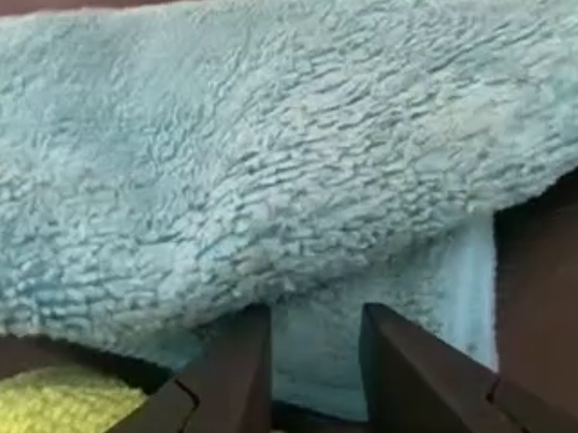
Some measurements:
(1) How much distance separates the camera from the surface at (x=432, y=147)? In millimeters, please. Answer in JSON.
Solution: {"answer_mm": 110}
(2) How much distance separates the camera from the surface at (x=260, y=412)? In millimeters, please. Answer in JSON.
Solution: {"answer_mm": 80}
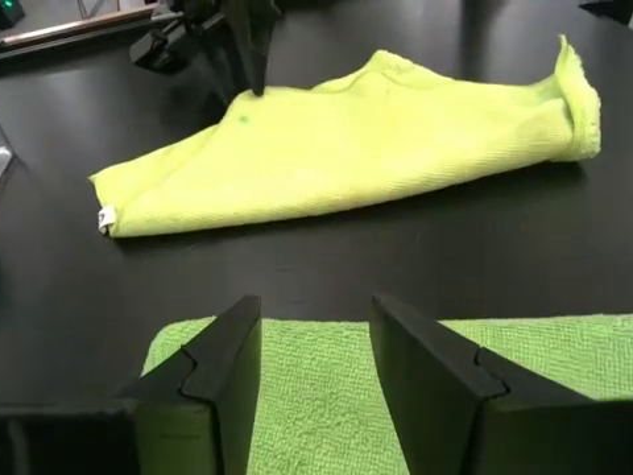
(3) How much distance separates the camera from the surface at (x=114, y=144)? In millimeters, please. Answer in JSON.
Solution: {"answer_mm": 359}
(4) How much distance separates the camera from the surface at (x=550, y=118)? In millimeters, please. Answer in JSON.
Solution: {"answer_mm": 261}
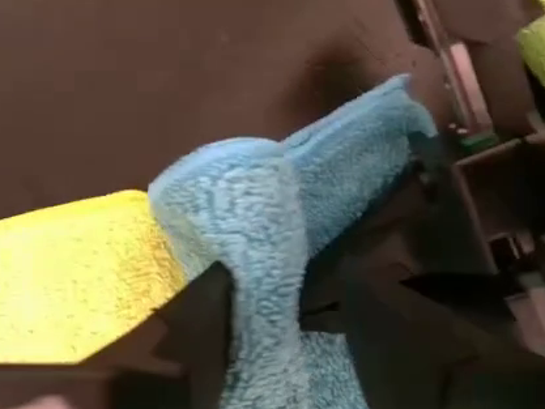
(5) How much distance separates the camera from the surface at (x=147, y=286)? In millimeters, please. Answer in JSON.
Solution: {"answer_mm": 156}
(6) How much distance separates the camera from the surface at (x=378, y=349)? In millimeters, please. Answer in JSON.
Solution: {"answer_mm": 82}
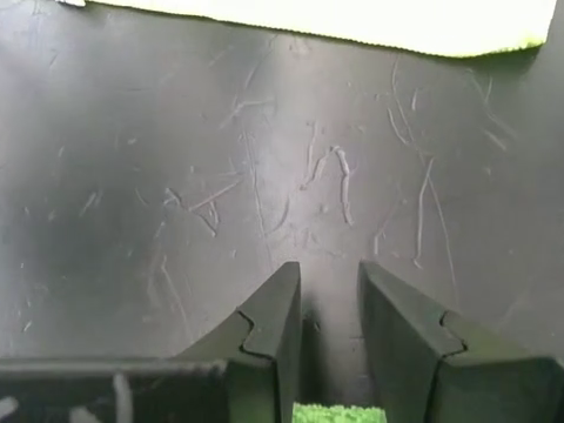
(7) How much distance separates the camera from the surface at (x=165, y=89)? In millimeters, please. Answer in JSON.
Solution: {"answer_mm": 172}
(8) How much distance separates the camera from the surface at (x=505, y=44)? In millimeters, please. Answer in JSON.
Solution: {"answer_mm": 144}
